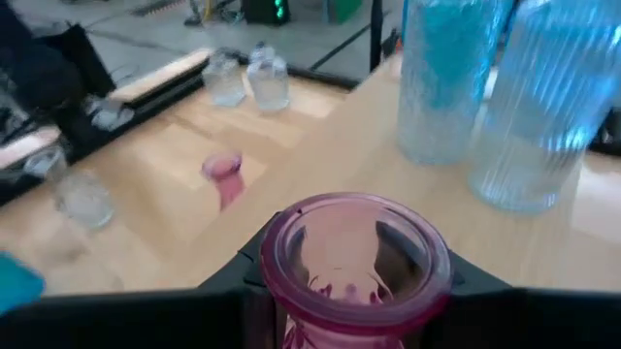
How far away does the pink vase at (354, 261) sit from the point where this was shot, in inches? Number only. 3.5
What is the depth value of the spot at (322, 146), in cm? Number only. 27.1
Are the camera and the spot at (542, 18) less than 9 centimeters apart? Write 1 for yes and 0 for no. 0
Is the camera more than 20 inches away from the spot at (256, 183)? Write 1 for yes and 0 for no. 0
